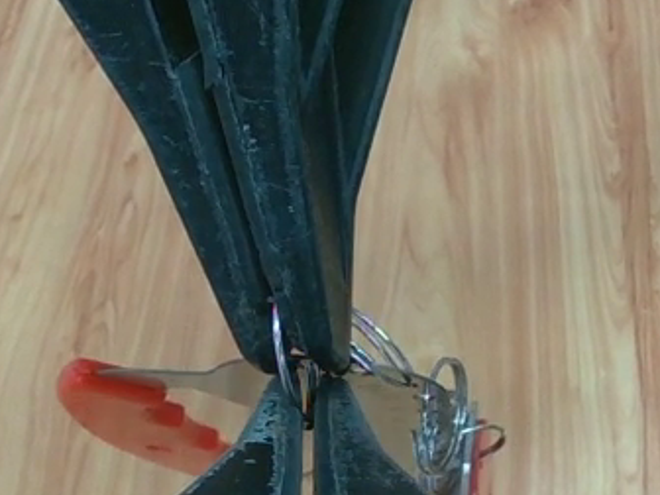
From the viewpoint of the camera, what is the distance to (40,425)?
1.535ft

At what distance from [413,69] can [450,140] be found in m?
0.060

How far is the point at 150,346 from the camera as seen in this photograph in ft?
1.566

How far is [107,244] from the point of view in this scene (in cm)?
52.0

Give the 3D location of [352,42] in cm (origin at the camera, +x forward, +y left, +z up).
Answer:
(14.5, -0.4, 3.4)

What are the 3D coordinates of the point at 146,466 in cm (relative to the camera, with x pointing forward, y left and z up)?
(44.1, 9.7, -11.6)

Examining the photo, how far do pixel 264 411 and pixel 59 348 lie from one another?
0.400 m

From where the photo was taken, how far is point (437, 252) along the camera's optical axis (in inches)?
18.30

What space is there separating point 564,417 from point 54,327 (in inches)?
11.56

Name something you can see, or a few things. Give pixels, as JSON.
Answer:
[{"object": "keyring", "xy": [281, 352]}, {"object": "red-headed key", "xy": [128, 411]}]

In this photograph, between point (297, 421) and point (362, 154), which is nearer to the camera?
point (297, 421)

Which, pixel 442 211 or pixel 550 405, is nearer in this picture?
pixel 550 405

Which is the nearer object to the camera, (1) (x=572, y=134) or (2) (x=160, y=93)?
(2) (x=160, y=93)

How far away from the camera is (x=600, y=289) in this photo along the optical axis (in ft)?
1.419

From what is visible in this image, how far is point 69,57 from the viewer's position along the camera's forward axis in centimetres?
61.0

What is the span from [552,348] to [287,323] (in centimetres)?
32.6

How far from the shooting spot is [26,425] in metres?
0.470

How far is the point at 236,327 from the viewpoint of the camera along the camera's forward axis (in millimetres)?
123
